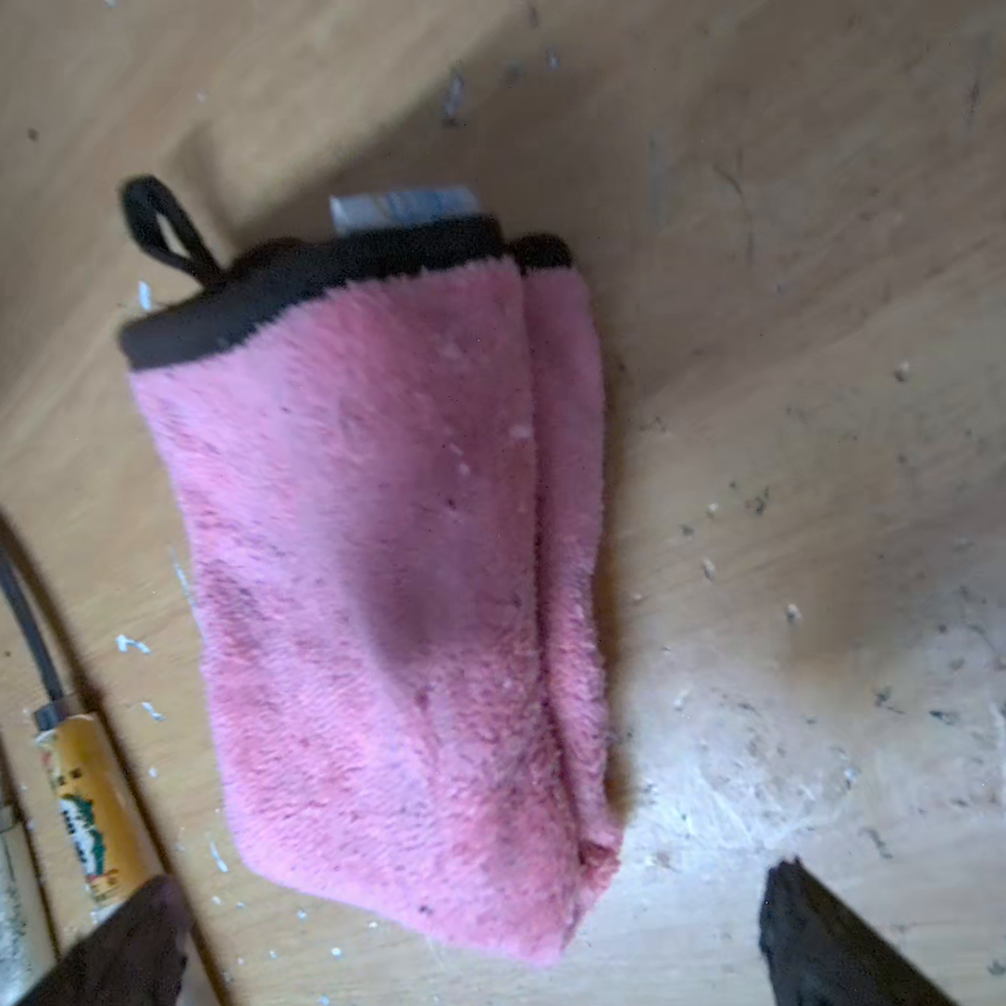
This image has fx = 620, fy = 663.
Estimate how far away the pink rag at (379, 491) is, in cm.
11.4
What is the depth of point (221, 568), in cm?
14.1
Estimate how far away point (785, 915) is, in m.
0.087
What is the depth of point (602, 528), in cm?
14.1
